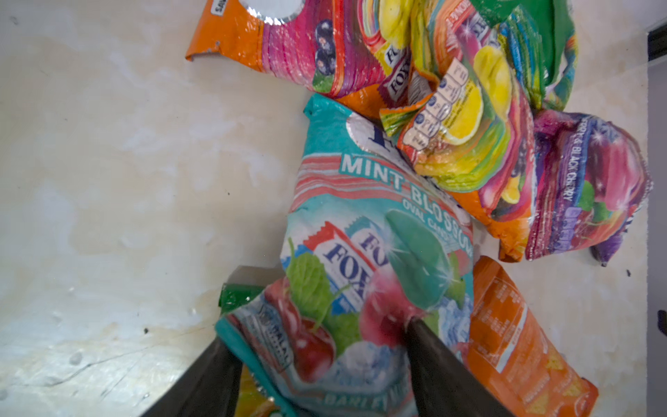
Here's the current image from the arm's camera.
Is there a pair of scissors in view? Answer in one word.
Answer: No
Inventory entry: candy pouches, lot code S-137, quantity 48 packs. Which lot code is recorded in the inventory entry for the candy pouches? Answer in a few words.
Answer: Lot code S-137
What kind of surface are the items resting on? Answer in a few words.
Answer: A smooth, cream-colored surface
How far is the teal mint pouch at (360, 223) from where the picture was taken in cm? Digits only.
Answer: 9.6
camera to the orange pouch at (519, 346) distance pls
Use cm. Digits only.
Answer: 14.9
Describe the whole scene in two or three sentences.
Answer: Several colorful, crinkled candy packets lie in a loose pile on a pale, slightly marked surface. Two dark, blurry gripper fingers reach in from the bottom edge around a teal and red packet labeled Mint Blossom. Other packets in orange, purple and green, some with fruit pictures, lie around it.
